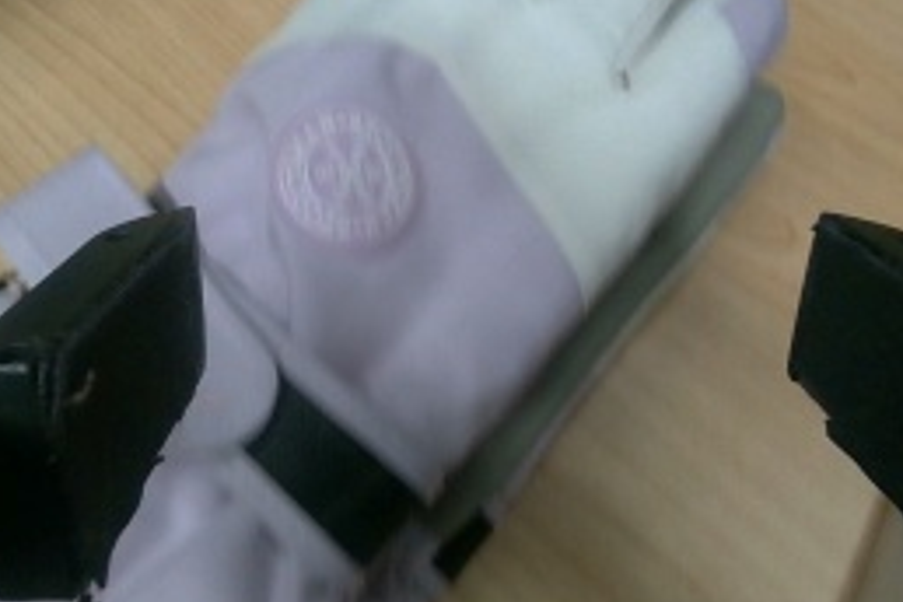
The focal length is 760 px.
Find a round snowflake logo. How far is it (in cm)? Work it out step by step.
Location: (344, 166)
Edges: (274, 178), (414, 178)
Span in the image = 414 - 274 = 140 px
Real span ≈ 2.7 cm
Distance from the camera = focal length × real span / span in the image = 760 × 2.7 / 140 = 14.7 cm
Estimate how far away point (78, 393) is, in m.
0.067
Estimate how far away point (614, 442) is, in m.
0.192
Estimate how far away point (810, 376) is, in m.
0.092
